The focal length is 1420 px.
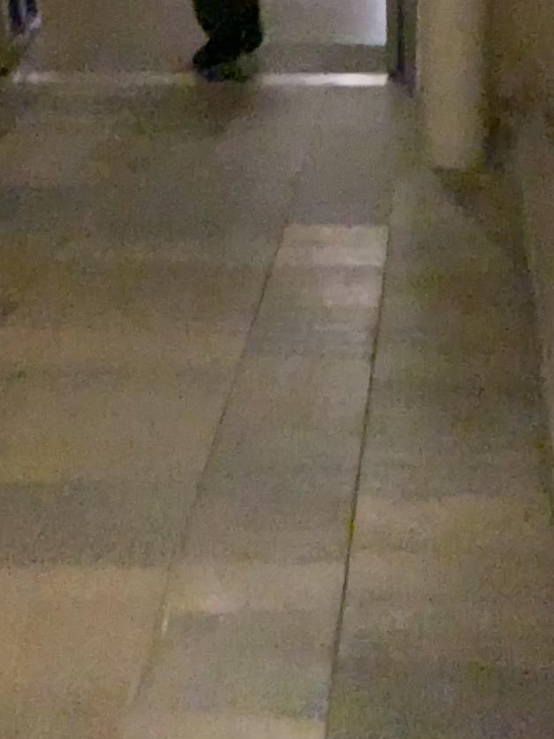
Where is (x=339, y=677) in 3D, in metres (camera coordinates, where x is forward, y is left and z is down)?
(2.26, -0.10, 0.47)

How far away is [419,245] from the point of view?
3832mm

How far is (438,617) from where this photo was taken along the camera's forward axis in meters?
2.38

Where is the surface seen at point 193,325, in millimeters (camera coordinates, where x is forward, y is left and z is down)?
(3457, 201, -107)

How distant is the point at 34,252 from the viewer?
389 cm

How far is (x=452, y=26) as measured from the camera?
4.18 metres

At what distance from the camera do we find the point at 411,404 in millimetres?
3048

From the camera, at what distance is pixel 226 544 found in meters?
2.61

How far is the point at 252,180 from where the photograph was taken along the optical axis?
4359 mm

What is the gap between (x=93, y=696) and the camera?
2.25 metres

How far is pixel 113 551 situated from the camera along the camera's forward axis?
2.60 m

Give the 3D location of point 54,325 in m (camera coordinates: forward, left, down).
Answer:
(3.48, 0.54, -0.11)
